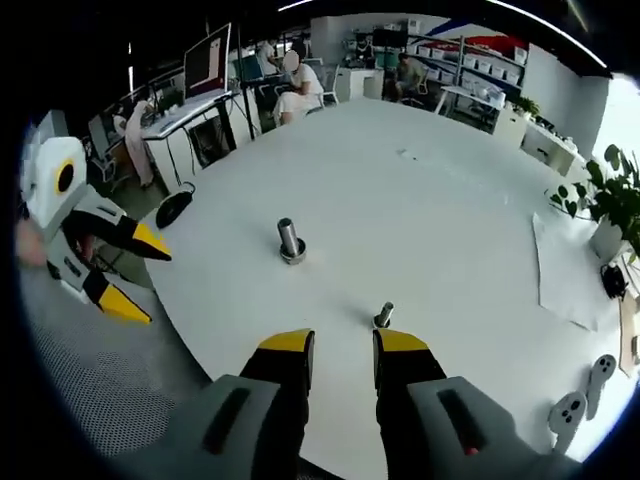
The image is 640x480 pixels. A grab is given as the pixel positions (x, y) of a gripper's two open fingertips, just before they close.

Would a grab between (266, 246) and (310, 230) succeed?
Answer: Yes

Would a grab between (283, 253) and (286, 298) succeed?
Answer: No

